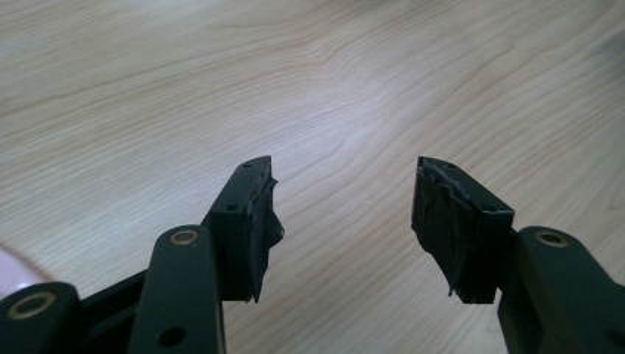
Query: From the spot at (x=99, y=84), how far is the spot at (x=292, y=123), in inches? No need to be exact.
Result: approximately 4 in
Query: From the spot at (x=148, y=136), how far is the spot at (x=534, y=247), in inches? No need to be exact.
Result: approximately 6 in
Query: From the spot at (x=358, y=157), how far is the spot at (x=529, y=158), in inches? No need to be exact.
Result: approximately 5 in
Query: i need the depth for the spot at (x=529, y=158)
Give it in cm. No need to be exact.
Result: approximately 21 cm
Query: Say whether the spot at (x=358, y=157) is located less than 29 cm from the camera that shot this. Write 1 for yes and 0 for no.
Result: 1
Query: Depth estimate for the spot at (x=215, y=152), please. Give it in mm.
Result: approximately 163 mm
